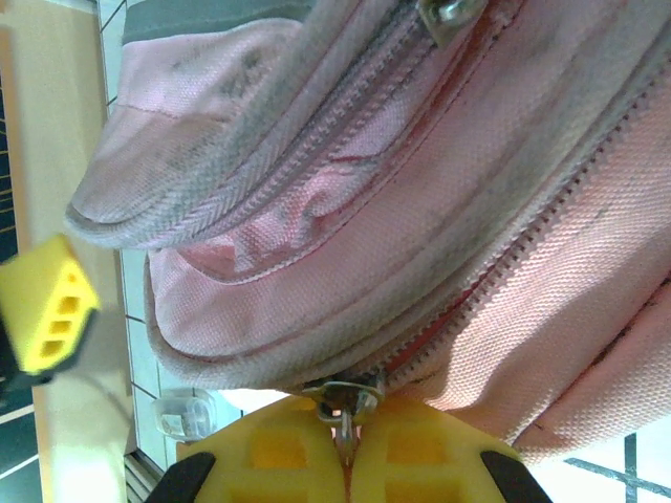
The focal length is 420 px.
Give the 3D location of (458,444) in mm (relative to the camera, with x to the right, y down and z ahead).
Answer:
(19, 29, 64)

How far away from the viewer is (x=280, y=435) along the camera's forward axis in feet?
0.23

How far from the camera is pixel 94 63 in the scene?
62.9 cm

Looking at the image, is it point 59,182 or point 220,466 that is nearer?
point 220,466

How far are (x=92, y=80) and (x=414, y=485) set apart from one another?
2.456 ft

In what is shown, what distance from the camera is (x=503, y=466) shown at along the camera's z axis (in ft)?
0.19

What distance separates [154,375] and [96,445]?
220 millimetres

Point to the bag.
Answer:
[419,210]

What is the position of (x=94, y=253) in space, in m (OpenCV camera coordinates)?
(-0.368, -0.004, 0.629)

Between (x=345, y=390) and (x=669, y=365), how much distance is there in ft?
0.19

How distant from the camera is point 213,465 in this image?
0.06m

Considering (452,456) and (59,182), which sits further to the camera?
(59,182)

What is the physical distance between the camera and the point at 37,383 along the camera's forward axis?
200mm

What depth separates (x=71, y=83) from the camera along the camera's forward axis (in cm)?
60.9

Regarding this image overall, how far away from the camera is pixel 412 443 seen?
6.8 centimetres

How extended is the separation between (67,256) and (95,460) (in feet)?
2.02

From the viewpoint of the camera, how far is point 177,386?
0.49m

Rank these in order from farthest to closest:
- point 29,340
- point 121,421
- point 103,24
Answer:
point 121,421
point 103,24
point 29,340
